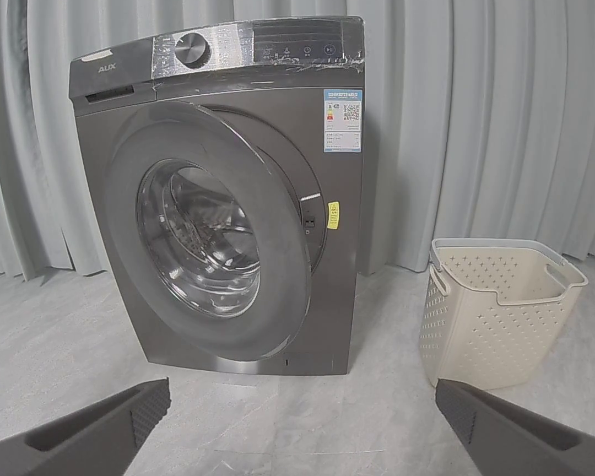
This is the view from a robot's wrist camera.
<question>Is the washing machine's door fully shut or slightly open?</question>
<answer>Slightly open</answer>
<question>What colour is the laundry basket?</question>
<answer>The laundry basket is cream.</answer>
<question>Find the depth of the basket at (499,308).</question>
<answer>52.9 cm or so.</answer>
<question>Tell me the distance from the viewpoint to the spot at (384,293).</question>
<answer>Approximately 111.0 cm.</answer>
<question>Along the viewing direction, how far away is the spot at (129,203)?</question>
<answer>51.9 cm, roughly.</answer>
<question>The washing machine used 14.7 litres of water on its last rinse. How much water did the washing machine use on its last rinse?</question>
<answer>14.7 litres</answer>
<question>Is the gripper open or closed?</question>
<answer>The gripper is open.</answer>
